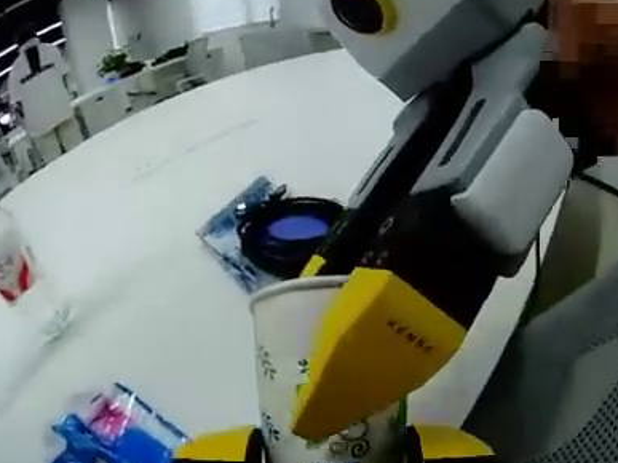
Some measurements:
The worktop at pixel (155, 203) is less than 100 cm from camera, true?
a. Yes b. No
a. Yes
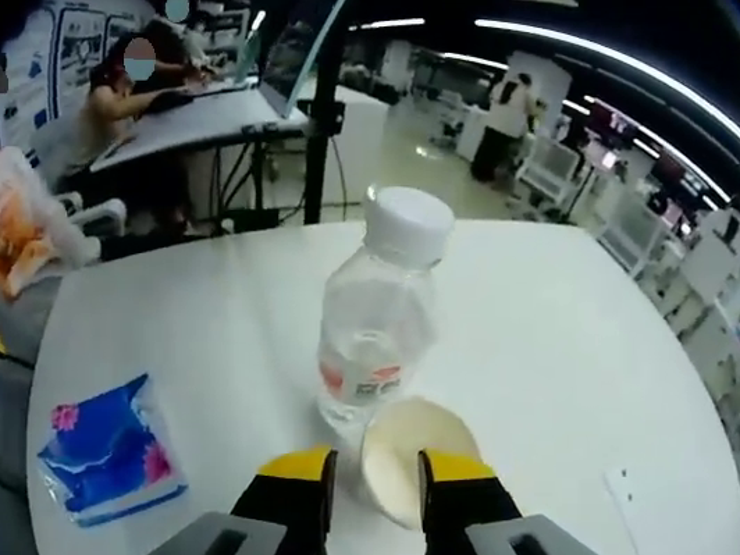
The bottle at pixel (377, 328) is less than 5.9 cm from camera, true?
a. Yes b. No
b. No
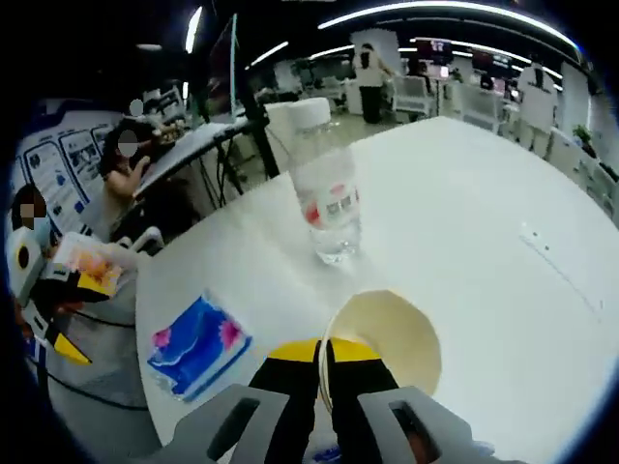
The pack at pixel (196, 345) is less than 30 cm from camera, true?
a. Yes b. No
a. Yes
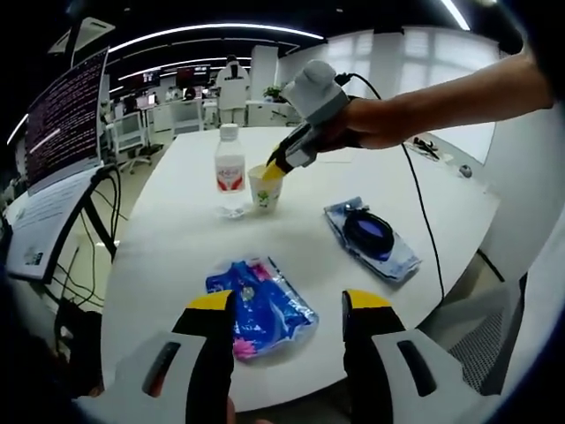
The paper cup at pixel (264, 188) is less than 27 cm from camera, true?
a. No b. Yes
a. No
